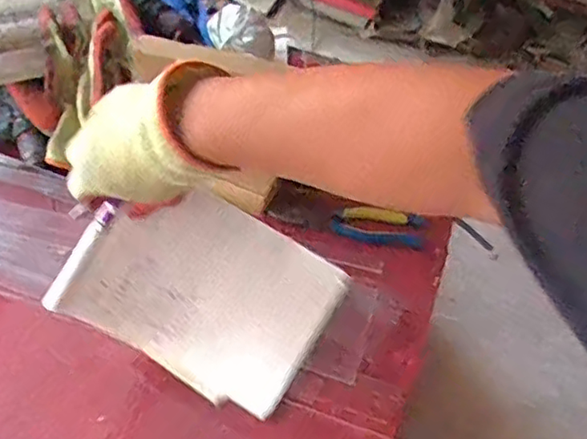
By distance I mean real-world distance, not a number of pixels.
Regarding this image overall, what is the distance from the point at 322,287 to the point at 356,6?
7.046 feet

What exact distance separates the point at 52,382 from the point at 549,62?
101.86 inches

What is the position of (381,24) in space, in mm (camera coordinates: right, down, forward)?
(371, -825, 2645)

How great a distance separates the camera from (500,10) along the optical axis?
2.425m

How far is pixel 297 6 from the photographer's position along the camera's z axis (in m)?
2.748

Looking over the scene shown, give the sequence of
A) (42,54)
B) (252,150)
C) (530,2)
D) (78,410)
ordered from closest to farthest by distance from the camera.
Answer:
(252,150) < (78,410) < (42,54) < (530,2)

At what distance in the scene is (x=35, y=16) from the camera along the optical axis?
0.806 metres

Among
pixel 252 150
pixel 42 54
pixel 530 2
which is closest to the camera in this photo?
pixel 252 150

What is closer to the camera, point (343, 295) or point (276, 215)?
point (343, 295)

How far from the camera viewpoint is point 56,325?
673mm

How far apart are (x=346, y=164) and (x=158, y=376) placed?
35.0 cm

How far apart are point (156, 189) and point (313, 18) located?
7.945ft

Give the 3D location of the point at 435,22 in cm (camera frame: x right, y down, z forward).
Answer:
(57.4, -79.8, 253.7)

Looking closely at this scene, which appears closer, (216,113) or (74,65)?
(216,113)

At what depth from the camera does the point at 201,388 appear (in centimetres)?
65.1

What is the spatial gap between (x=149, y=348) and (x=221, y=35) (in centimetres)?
47.0

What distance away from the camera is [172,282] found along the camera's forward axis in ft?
2.144

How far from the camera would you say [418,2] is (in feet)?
8.086

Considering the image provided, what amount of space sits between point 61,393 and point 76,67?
421 mm

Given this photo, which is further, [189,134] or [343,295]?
[343,295]

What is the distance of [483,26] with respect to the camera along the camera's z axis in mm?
2534

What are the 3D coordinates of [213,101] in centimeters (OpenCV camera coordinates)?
(-5.7, -8.4, 44.5)

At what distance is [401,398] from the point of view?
0.674m
